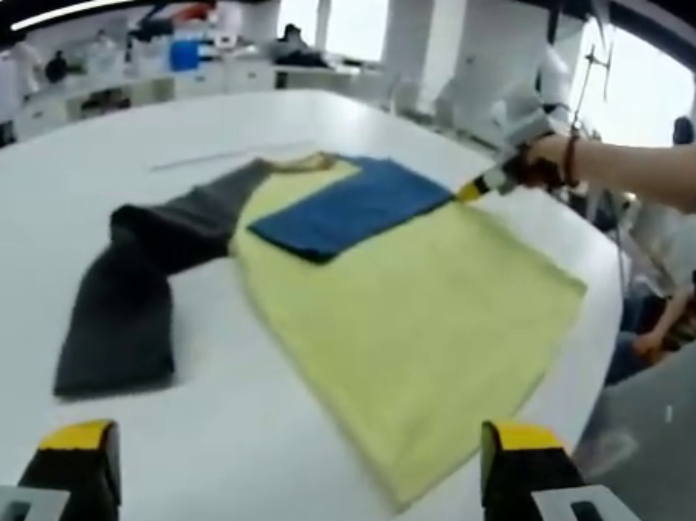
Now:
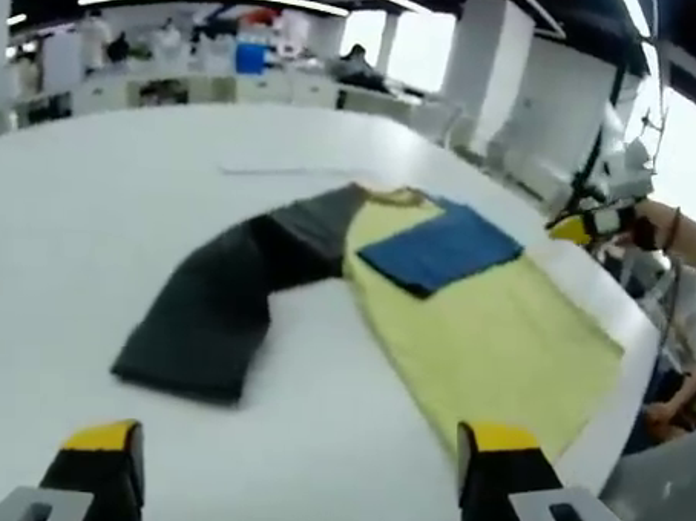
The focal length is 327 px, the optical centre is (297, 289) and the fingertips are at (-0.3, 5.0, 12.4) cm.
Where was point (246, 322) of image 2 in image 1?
[150, 309]
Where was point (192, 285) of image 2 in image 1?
[103, 285]
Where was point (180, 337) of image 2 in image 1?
[102, 338]
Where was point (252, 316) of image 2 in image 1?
[155, 302]
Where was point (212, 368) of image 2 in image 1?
[124, 360]
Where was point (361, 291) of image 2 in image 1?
[244, 267]
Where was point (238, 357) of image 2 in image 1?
[145, 345]
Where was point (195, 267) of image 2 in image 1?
[108, 266]
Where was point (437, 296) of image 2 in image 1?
[340, 258]
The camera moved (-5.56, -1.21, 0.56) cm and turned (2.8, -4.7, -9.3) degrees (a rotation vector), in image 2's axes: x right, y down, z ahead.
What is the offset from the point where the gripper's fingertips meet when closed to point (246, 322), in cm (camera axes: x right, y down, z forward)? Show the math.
In image 1: (150, 309)
Lens distortion: too large to triangulate
Depth by eye ≈ 22.6 cm
Right of the camera = (x - centre x) × depth / focal length = (246 - 297) × 22.6 / 327 = -3.5 cm
Down from the camera = (y - centre y) × depth / focal length = (322 - 289) × 22.6 / 327 = 2.3 cm
From the fingertips = (right, down, depth) - fingertips = (-3.5, 2.3, 22.6) - (-0.3, 5.0, 12.4) = (-3.2, -2.7, 10.2) cm
Between the fingers? no
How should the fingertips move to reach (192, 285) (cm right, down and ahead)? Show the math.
In image 1: (103, 285)
Lens distortion: too large to triangulate
Depth by eye ≈ 24.3 cm
Right of the camera ≈ -8.1 cm
Down from the camera ≈ -0.3 cm
From the fingertips = (right, down, depth) - fingertips = (-8.1, -0.3, 24.3) - (-0.3, 5.0, 12.4) = (-7.8, -5.3, 11.9) cm
Between the fingers? no
